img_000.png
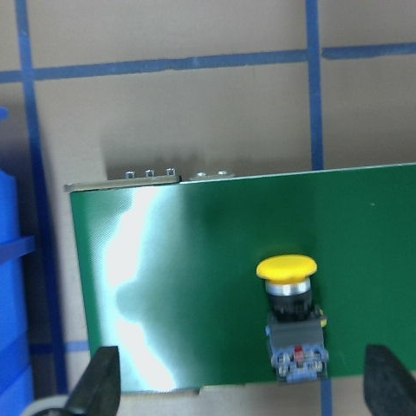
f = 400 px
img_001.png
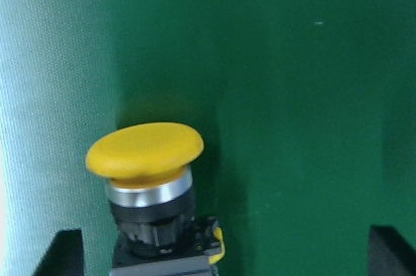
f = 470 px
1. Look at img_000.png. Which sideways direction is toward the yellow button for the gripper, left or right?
right
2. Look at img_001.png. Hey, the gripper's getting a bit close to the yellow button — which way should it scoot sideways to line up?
left
